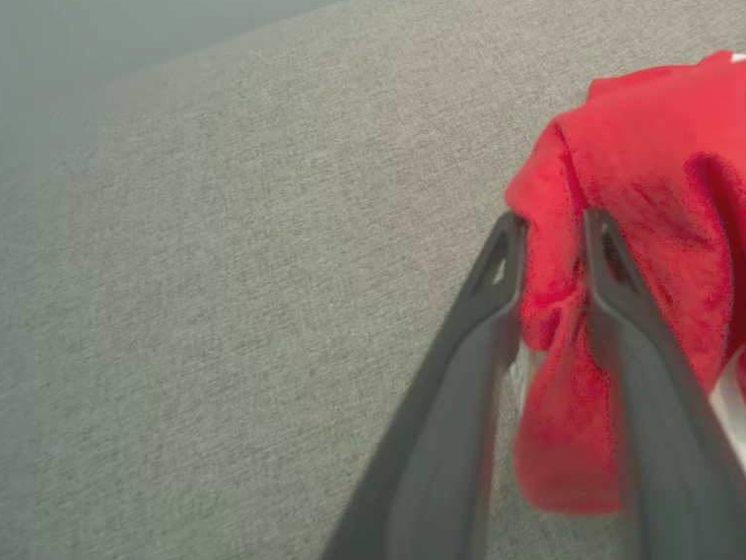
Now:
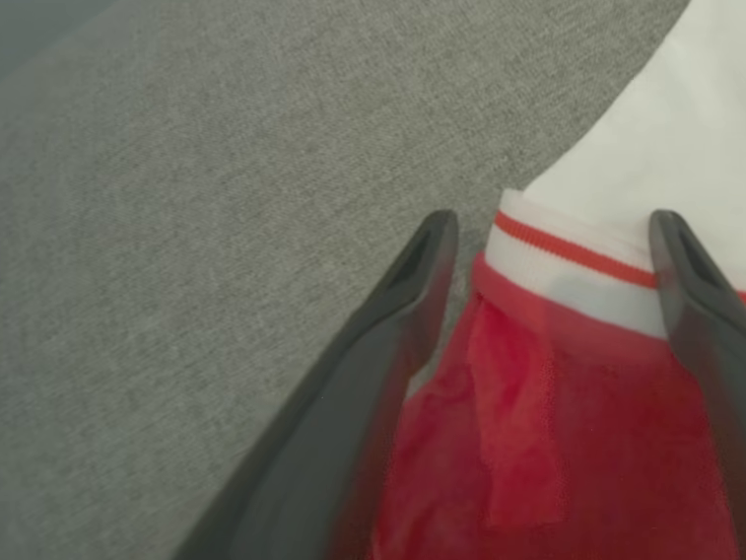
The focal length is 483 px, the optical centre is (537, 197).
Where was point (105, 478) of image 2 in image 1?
[279, 227]
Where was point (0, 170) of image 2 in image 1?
[215, 85]
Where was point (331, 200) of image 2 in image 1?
[434, 107]
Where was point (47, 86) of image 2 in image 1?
[251, 48]
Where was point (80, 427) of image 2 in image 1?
[265, 203]
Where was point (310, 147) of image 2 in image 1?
[424, 84]
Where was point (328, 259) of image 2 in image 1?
[430, 132]
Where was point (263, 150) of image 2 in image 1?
[396, 84]
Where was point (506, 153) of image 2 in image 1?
[532, 93]
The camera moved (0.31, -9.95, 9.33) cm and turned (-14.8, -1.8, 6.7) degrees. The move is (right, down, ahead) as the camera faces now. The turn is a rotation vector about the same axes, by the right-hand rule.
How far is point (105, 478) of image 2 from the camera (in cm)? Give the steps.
In image 1: (279, 227)
Lens distortion: too large to triangulate
Depth by eye ≈ 11.6 cm
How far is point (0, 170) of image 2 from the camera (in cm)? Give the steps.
In image 1: (215, 85)
Lens distortion: too large to triangulate
Depth by eye ≈ 15.8 cm
